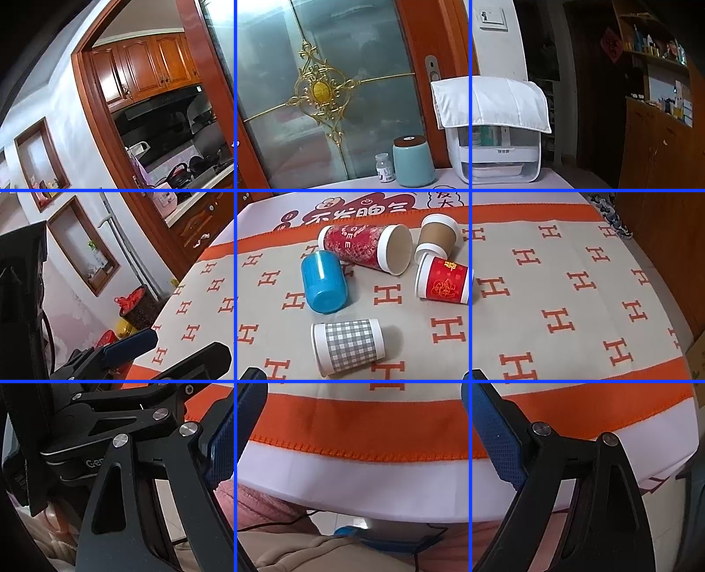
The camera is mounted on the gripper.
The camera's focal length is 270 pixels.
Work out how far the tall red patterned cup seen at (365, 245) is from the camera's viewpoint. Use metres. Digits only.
0.451
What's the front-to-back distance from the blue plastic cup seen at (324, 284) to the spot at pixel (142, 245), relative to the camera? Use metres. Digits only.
0.910
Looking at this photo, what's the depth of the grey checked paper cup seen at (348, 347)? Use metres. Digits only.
0.326
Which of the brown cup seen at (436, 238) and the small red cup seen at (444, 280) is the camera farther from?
brown cup
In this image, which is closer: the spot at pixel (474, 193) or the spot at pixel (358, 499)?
spot at pixel (358, 499)
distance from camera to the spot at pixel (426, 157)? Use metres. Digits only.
0.664
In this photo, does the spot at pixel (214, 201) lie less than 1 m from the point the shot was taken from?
no
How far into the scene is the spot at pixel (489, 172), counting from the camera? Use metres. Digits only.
0.626
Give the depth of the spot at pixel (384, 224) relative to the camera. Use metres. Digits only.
0.607
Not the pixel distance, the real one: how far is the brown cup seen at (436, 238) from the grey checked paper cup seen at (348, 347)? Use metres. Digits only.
0.239
